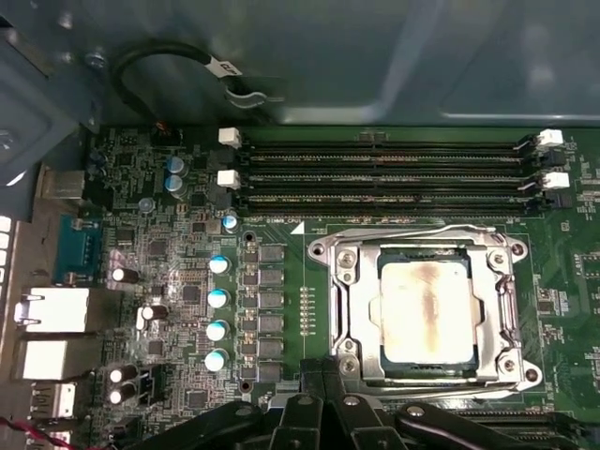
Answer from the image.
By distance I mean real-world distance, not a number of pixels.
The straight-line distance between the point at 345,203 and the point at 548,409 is 12.7 centimeters.
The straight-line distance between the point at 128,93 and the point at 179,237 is 6.5 centimeters.
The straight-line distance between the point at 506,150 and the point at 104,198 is 19.3 centimeters.
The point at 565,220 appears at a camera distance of 17.8 centimeters.
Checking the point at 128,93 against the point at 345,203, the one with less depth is the point at 128,93.
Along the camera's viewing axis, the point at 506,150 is 18.0 centimeters out.
